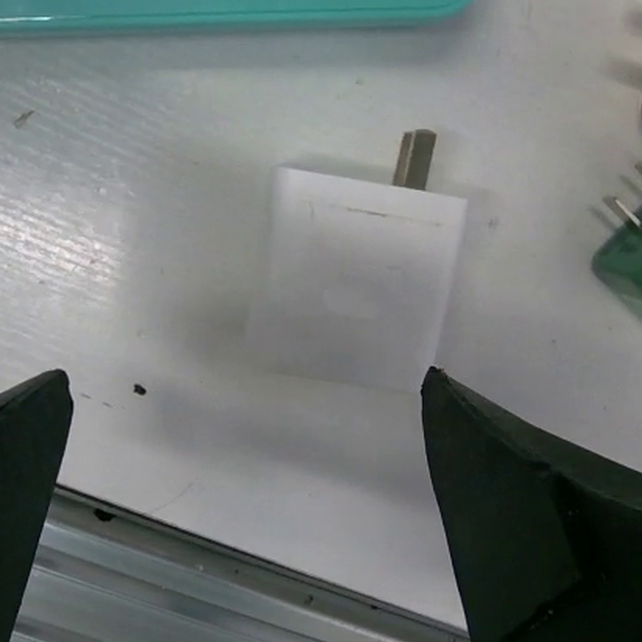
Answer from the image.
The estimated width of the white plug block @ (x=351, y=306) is 5 cm.
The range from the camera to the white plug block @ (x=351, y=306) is 17 cm.
